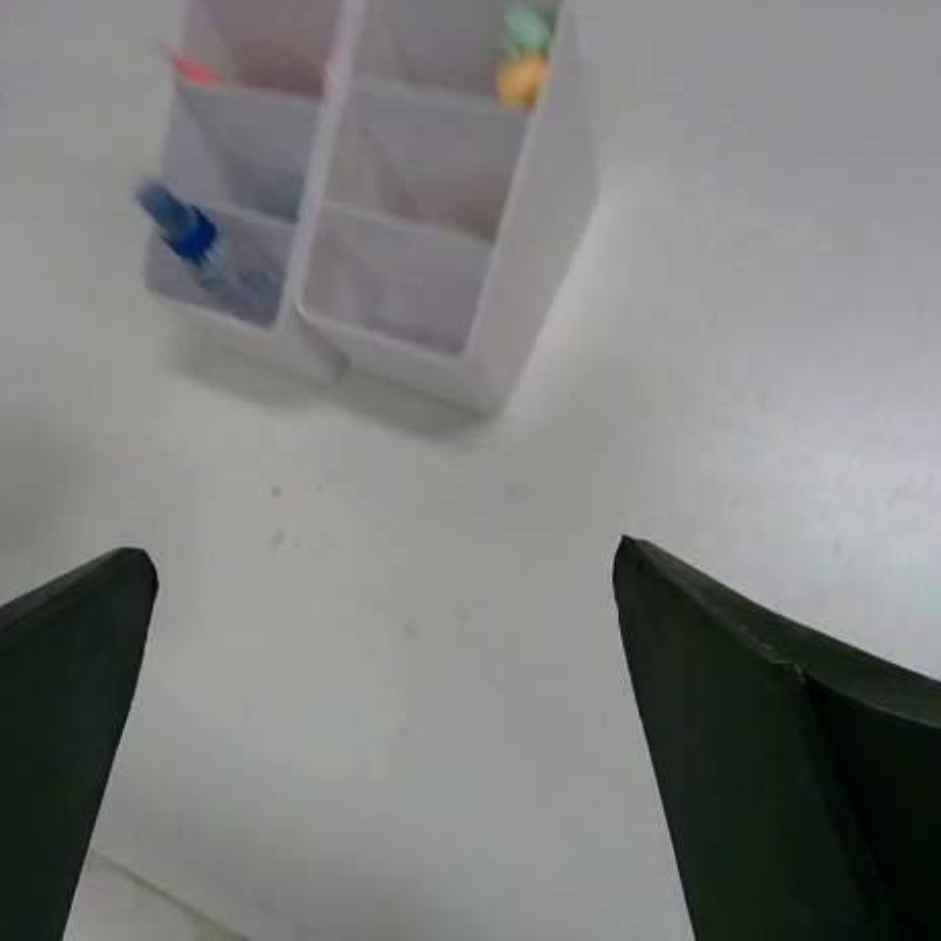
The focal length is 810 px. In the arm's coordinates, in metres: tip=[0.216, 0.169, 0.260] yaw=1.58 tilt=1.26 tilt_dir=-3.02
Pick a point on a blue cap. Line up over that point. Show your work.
Blue cap: at (190, 235)
Spot straight below the gripper: (578, 681)
Gap right in the image ≈ -0.142 m
Gap up in the image ≈ 0.192 m
Image right, in the arm's axes = (cos(yaw), sin(yaw)) = (cos(1.58), sin(1.58)) = (-0.009, 1.000)
Image up, in the arm's axes = (-sin(yaw), cos(yaw)) = (-1.000, -0.009)
Move = gap right · image right + gap up · image up = -0.142 · (-0.009, 1.000) + 0.192 · (-1.000, -0.009) = (-0.191, -0.144) m
Target = tip + move = (0.216, 0.169) + (-0.191, -0.144) = (0.025, 0.025) m
Distance to move = √((-0.191)² + (-0.144)²) = 0.239 m
Lined up to begin with (within 0.02 m)? 0.239 ≥ 0.02, so no
